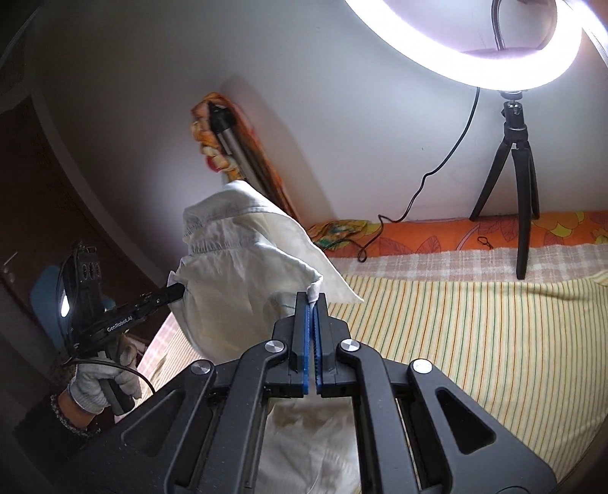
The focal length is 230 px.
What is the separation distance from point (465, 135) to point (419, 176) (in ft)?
0.31

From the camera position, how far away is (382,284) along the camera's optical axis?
11.68 inches

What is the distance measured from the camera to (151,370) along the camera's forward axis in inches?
14.49

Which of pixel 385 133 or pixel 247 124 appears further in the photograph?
pixel 247 124

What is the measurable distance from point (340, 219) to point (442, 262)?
207mm

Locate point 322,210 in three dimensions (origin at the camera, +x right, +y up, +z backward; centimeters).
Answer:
(3.0, 5.5, -43.1)

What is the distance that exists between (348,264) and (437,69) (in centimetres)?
30.0

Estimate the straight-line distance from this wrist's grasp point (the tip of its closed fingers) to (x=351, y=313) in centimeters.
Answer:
17.5

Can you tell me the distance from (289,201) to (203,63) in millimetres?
308

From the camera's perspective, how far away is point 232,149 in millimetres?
347

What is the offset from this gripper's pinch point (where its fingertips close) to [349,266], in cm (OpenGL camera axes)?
(6.7, -0.4, -23.0)

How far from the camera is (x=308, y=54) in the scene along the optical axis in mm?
239

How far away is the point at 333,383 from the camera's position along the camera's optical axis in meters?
0.07

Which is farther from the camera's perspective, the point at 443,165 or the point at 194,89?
the point at 194,89

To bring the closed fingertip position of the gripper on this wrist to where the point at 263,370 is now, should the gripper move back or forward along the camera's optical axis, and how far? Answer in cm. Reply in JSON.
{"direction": "back", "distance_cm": 6.3}

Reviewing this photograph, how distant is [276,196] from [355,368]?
35.6cm

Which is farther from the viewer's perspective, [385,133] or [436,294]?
[385,133]

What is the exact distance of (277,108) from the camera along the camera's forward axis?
32.0 centimetres

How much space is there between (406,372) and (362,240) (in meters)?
0.34

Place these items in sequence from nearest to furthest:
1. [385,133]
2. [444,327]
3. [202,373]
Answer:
[202,373] → [444,327] → [385,133]

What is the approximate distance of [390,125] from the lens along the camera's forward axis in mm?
269

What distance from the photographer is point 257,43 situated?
9.67 inches

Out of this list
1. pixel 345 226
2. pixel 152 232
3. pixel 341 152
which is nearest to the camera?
pixel 341 152

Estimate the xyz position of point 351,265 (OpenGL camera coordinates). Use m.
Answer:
(0.071, -0.039, -0.359)

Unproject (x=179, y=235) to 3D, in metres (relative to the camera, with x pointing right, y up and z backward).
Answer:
(-0.488, 0.022, -0.808)

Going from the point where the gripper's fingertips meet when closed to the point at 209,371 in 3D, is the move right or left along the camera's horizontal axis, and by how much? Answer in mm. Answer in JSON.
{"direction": "left", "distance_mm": 33}

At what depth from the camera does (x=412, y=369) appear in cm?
6.3
